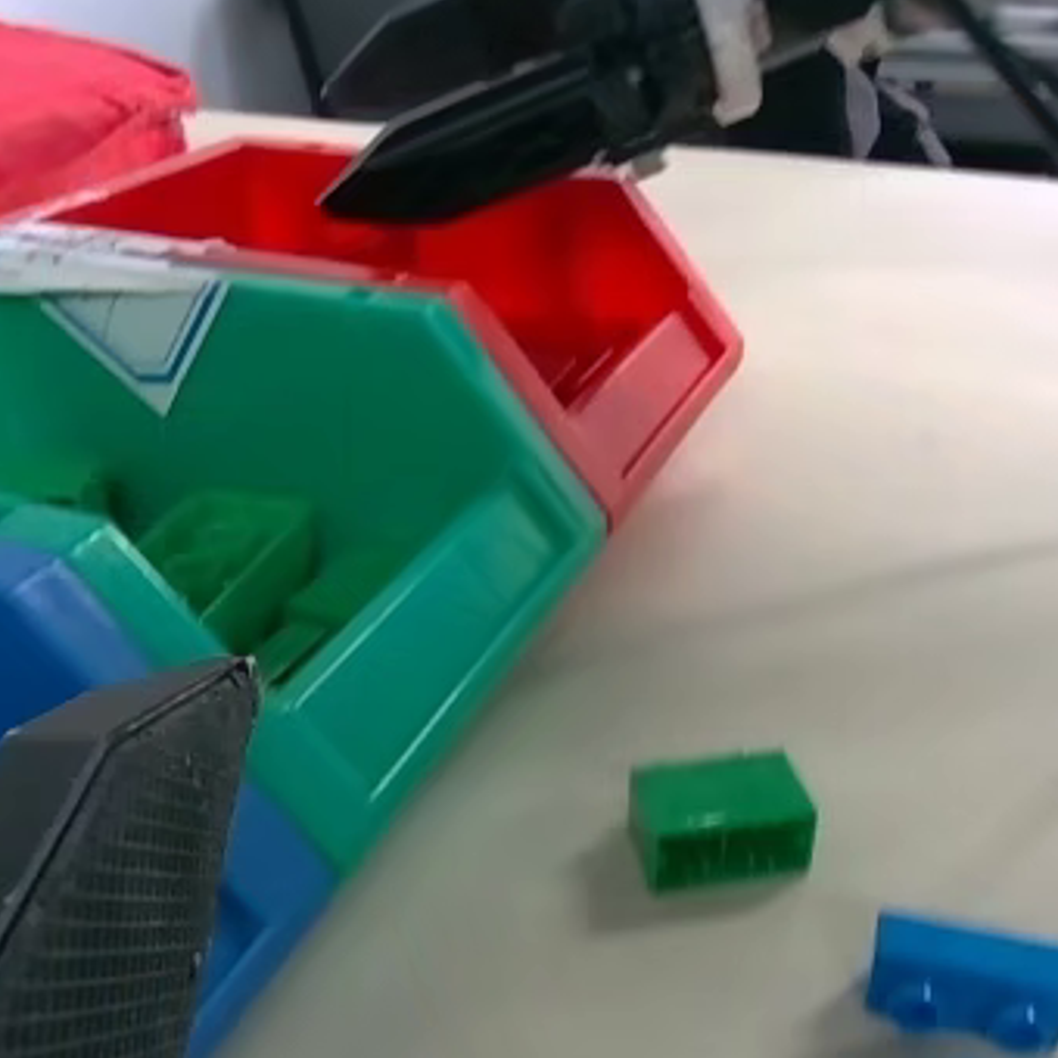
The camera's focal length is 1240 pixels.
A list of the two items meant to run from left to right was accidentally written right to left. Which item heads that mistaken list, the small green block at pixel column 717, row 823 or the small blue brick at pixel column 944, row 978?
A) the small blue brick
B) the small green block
A) the small blue brick
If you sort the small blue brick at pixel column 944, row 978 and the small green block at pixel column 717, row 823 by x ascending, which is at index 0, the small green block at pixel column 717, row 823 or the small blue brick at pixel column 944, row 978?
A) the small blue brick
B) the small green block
B) the small green block
